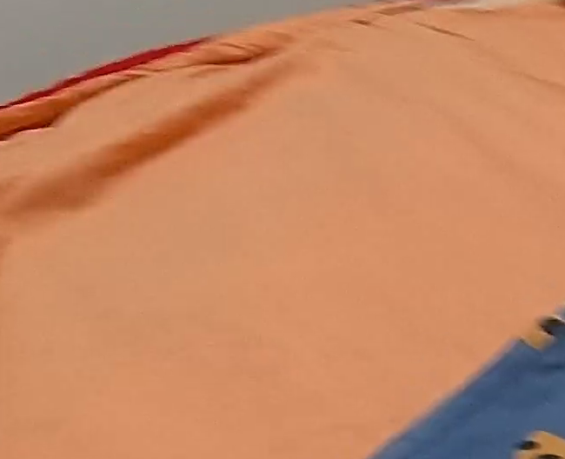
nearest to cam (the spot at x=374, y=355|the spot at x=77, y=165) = The spot at x=374, y=355.
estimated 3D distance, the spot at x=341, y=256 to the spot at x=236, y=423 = 9.4 cm.
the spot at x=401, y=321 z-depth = 22.2 cm.
